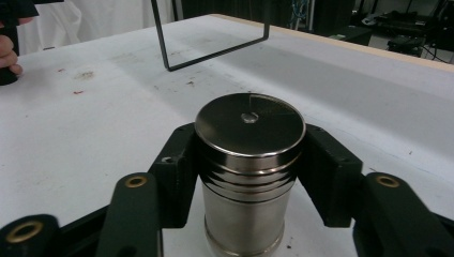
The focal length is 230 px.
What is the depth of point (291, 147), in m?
0.07
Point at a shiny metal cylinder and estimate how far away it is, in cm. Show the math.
Location: (248, 177)
Edges: (202, 179), (295, 169)
Apparent size = √((295 - 202)² + (179 - 169)²) = 94 px
True size ≈ 3.2 cm
Depth = focal length · true size / apparent size = 230 · 3.2 / 94 = 7.8 cm
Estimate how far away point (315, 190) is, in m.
0.08
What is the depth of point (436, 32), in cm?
206.4
